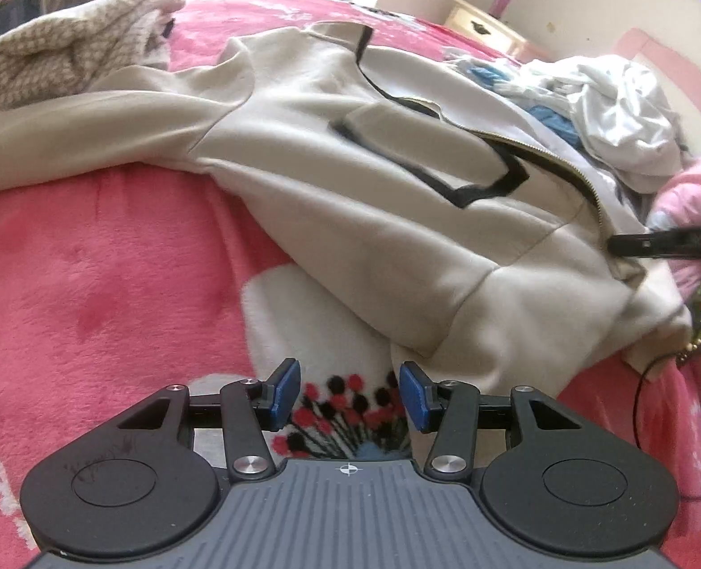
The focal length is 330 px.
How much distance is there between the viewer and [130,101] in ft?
0.645

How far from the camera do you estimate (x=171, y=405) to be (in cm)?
8.1

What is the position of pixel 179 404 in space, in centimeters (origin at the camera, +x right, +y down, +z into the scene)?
(-4.9, 3.4, 8.2)

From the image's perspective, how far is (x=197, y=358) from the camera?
173mm

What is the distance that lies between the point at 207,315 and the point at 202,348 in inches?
0.88

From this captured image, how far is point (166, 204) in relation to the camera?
220 millimetres

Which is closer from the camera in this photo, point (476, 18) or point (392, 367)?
point (392, 367)

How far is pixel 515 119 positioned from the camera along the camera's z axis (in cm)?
37.1

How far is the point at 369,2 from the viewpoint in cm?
137.0

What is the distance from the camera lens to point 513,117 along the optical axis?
1.219 ft

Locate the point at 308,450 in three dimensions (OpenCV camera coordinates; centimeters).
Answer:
(-2.2, 8.6, 15.8)

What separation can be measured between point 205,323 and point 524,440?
177 millimetres

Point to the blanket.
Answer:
(103, 286)

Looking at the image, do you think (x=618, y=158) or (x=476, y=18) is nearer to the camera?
(x=618, y=158)

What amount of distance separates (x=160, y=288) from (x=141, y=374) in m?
0.059

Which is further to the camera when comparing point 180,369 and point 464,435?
point 180,369

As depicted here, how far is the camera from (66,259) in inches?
6.66

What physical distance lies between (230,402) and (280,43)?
401mm
